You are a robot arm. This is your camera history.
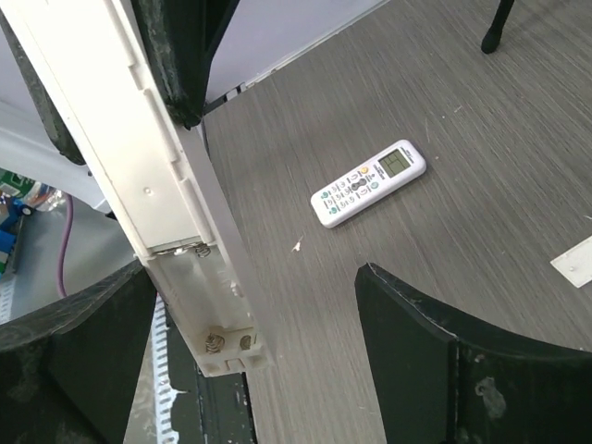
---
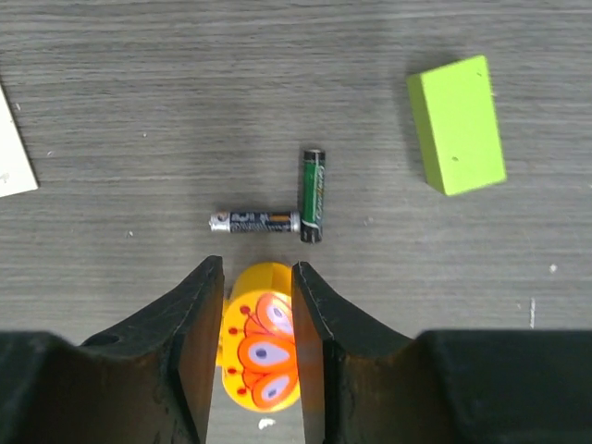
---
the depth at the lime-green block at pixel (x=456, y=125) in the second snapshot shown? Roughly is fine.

161 mm

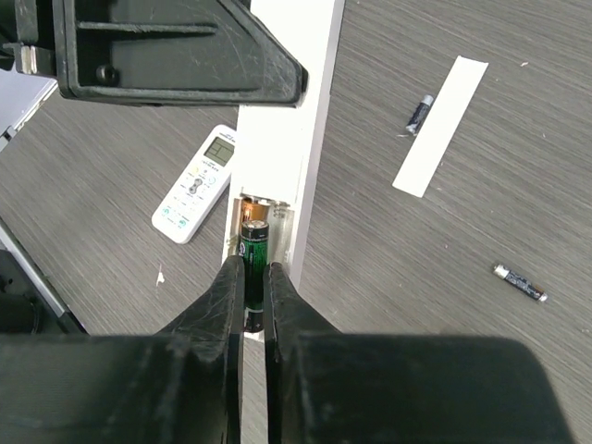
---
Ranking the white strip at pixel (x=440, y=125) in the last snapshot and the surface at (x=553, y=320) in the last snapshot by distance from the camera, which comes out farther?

the white strip at pixel (x=440, y=125) in the last snapshot

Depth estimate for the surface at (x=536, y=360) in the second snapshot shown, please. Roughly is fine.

35 mm

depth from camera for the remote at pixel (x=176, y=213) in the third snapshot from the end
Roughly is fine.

112 mm

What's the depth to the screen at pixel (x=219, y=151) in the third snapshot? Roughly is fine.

417 mm

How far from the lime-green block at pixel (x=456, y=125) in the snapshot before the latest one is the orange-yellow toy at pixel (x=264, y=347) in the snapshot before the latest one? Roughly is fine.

121 mm

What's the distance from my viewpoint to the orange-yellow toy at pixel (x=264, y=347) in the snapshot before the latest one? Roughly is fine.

176 mm

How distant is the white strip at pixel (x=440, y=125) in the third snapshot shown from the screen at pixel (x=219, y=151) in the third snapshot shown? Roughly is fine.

221 mm

